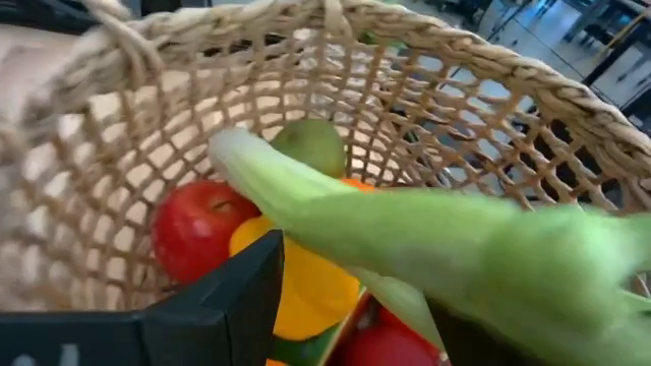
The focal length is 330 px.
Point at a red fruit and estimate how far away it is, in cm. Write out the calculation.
Position in the image: (380, 346)
Endpoints: (344, 345), (422, 345)
Size in the image = 422 − 344 = 78 px
Actual size ≈ 5.6 cm
Depth = focal length × actual size / size in the image = 330 × 5.6 / 78 = 23.7 cm
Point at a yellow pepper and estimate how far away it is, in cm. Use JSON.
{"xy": [319, 293], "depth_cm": 19.3}
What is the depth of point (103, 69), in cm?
14.2
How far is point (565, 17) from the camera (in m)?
3.48
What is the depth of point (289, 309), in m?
0.19
